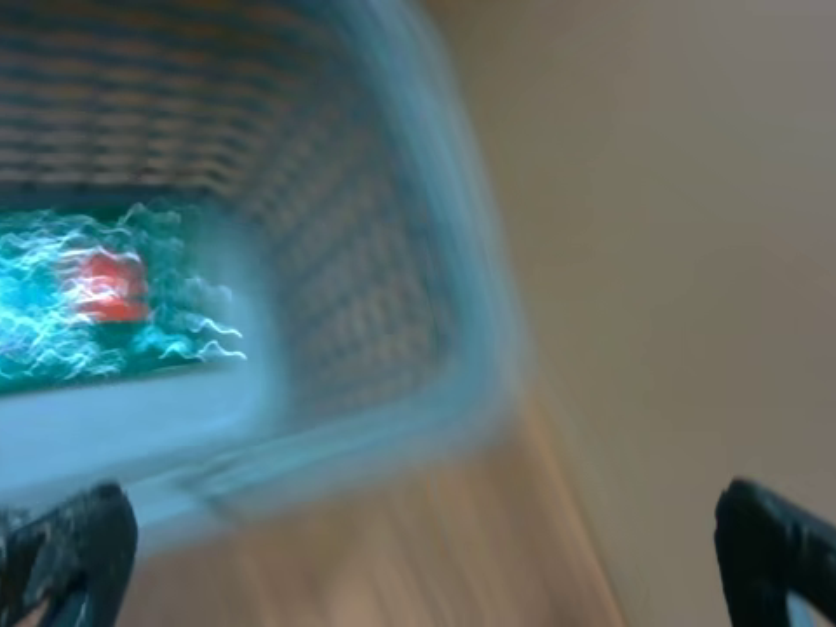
- 17 centimeters forward along the gripper axis — would that still leave it short of the green packet at pixel 40,298?
- Yep.
- Is the green packet at pixel 40,298 right of the gripper or left of it? Reply in plain English.
- Horizontally, the green packet at pixel 40,298 is offset from the gripper to the left.
